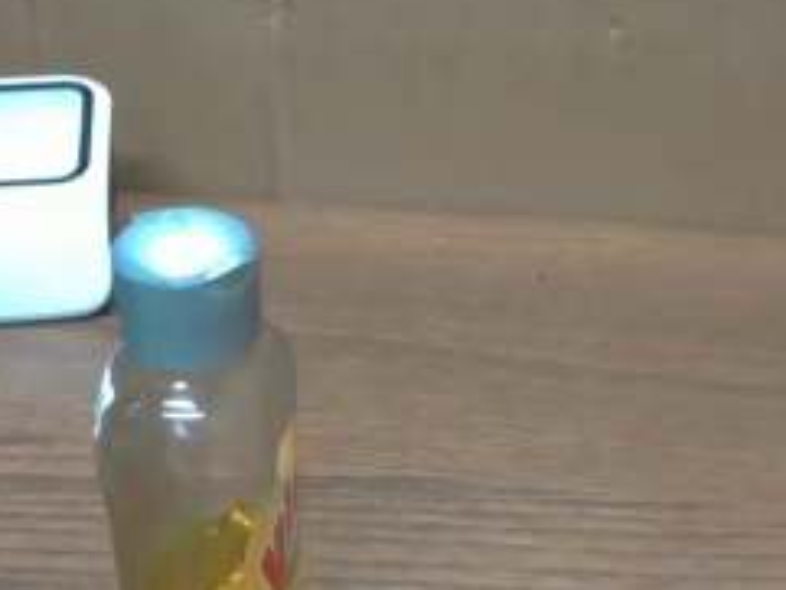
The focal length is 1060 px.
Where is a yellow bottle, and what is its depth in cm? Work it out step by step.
Position in the image: (194, 399)
Edge pixels: (112, 529), (294, 518)
Apparent size = √((294 − 112)² + (529 − 518)²) = 182 px
Actual size ≈ 4.1 cm
Depth = focal length × actual size ÷ apparent size = 1060 × 4.1 ÷ 182 = 23.9 cm
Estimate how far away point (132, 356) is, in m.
0.228
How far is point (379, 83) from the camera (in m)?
0.617
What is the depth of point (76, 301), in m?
0.514
